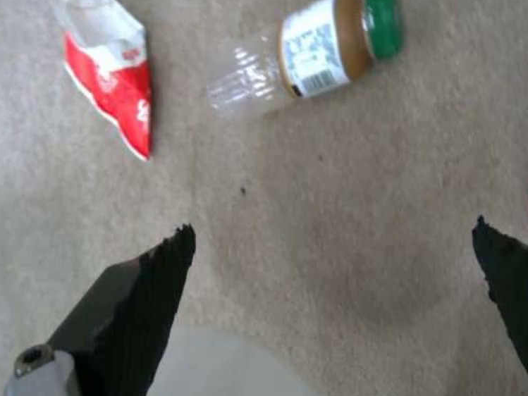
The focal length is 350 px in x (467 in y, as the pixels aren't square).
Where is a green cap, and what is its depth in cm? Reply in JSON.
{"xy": [382, 8], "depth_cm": 24.1}
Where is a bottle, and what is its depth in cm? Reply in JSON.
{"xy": [325, 44], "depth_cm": 25.5}
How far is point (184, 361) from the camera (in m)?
0.44
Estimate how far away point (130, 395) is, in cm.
8.4
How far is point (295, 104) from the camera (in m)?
0.32
